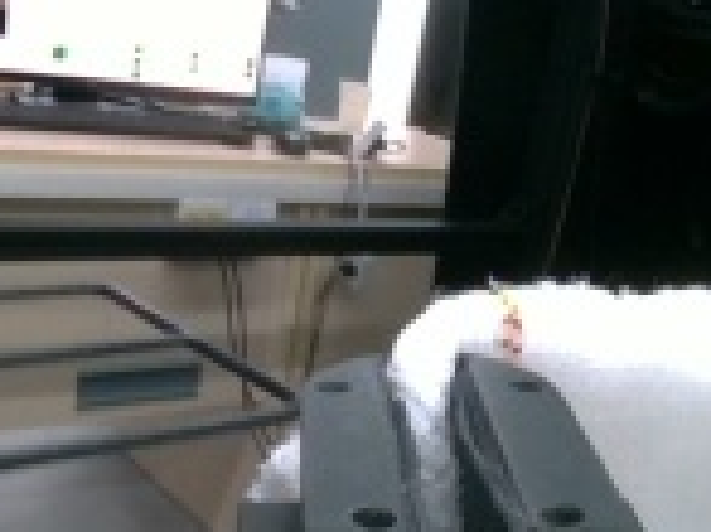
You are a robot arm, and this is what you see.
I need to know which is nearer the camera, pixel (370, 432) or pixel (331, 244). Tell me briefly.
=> Going with pixel (370, 432).
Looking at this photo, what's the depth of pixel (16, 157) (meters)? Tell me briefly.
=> 1.39 m.
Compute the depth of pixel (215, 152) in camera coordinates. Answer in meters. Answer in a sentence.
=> I'd estimate 1.62 m.
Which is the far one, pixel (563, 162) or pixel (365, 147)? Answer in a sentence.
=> Pixel (365, 147) is further away.
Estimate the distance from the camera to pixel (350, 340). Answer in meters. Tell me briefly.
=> Roughly 1.81 m from the viewpoint.
